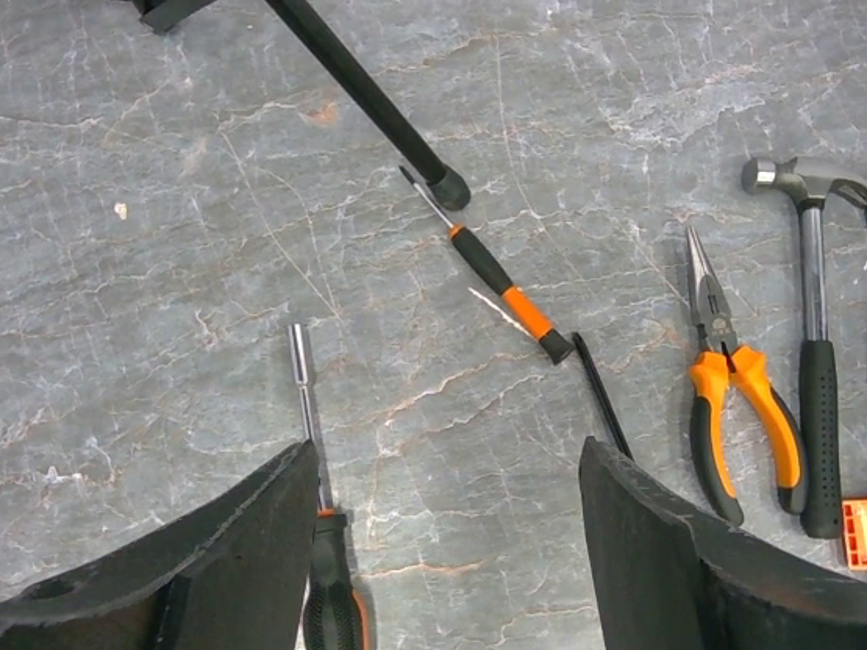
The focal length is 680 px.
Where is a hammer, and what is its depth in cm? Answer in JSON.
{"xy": [809, 178], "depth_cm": 37.9}
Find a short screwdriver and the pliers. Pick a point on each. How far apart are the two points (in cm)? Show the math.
Short screwdriver: pixel (478, 257), depth ≈ 37.1 cm
Pliers: pixel (731, 364), depth ≈ 36.4 cm
Gap in the image plane ≈ 14.9 cm
Depth gap = 37.1 - 36.4 = 0.7 cm
Total distance = √(gap in the image plane² + depth gap²) = √(14.9² + 0.7²) = 14.9 cm
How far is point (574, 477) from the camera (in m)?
0.36
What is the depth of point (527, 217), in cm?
38.6
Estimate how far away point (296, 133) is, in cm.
38.7
